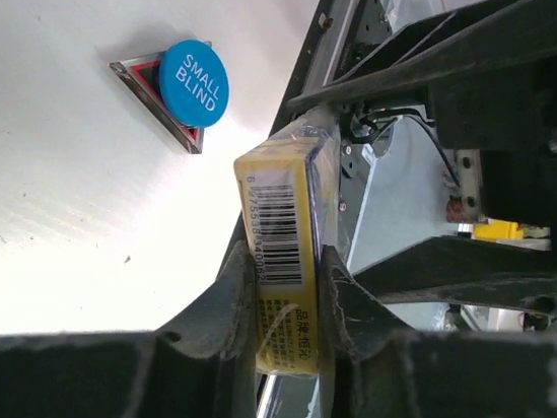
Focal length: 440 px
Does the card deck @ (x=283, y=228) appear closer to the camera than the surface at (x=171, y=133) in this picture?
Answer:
Yes.
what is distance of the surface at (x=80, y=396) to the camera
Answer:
3.2cm.
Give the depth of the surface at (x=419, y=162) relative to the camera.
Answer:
60.4cm.
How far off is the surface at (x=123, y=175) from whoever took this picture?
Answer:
23.2cm.
